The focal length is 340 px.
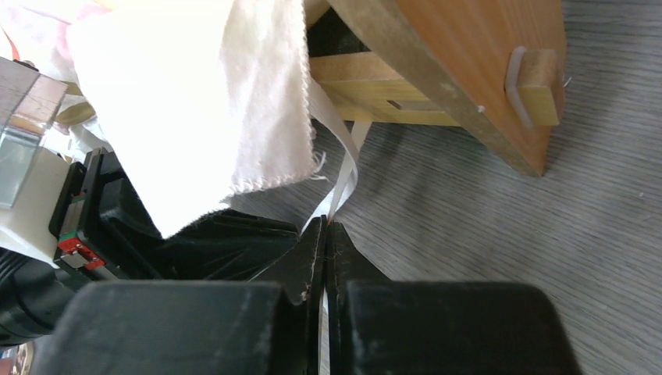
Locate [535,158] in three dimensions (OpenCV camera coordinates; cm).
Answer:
(8.5, -1.2, 14.0)

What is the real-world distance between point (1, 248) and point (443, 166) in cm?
22.5

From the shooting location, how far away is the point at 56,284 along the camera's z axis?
0.161 meters

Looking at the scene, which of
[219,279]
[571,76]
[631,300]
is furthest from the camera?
[219,279]

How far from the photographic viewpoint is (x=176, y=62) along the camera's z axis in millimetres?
86

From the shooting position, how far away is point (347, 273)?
8.5 centimetres

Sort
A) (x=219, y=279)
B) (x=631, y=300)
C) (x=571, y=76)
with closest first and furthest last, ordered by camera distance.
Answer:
1. (x=631, y=300)
2. (x=571, y=76)
3. (x=219, y=279)

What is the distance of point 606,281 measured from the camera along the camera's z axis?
0.139 m

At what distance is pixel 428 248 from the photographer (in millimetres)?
187

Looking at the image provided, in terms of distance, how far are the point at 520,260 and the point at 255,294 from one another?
160mm

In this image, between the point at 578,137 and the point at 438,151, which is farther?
the point at 438,151

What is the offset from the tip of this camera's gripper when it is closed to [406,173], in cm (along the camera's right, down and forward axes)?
(4.7, -2.6, 5.1)

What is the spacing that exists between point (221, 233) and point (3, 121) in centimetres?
10.5

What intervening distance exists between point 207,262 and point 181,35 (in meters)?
0.144

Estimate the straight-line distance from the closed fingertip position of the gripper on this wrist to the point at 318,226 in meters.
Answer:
0.019

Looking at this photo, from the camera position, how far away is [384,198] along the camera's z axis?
0.681ft

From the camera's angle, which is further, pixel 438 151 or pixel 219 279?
pixel 219 279

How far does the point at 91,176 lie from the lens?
0.528ft

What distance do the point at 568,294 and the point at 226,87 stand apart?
0.161 metres

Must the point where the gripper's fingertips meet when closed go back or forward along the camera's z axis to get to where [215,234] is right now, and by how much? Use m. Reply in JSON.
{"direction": "forward", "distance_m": 0.042}

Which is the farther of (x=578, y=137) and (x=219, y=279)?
(x=219, y=279)

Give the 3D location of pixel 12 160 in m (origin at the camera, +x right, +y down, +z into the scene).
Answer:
(-0.121, -0.011, 0.126)

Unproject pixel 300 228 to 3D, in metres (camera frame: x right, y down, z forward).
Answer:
(-0.024, 0.029, 0.247)

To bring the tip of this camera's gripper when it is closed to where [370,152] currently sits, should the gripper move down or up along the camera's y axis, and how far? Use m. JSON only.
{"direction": "up", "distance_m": 0.040}

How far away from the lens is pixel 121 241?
0.155 meters

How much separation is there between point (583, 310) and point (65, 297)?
0.240 meters

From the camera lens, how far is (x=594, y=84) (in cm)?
15.0
